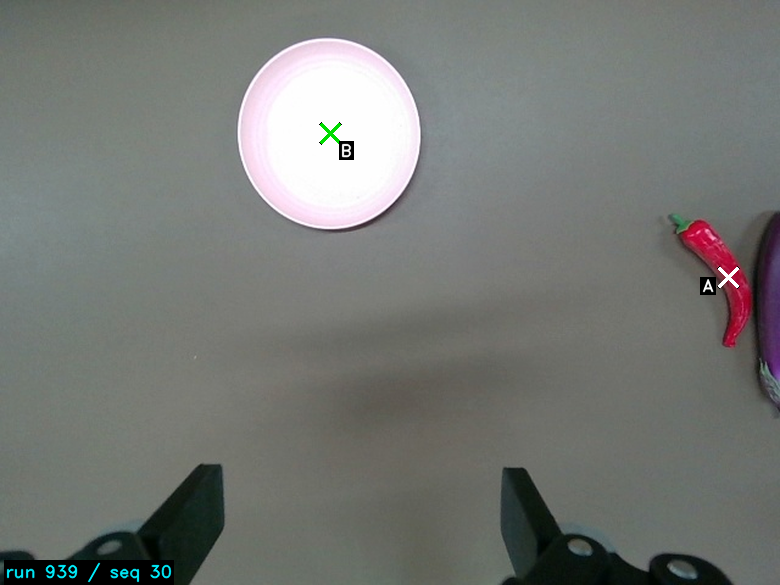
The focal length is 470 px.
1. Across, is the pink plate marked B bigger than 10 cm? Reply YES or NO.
YES
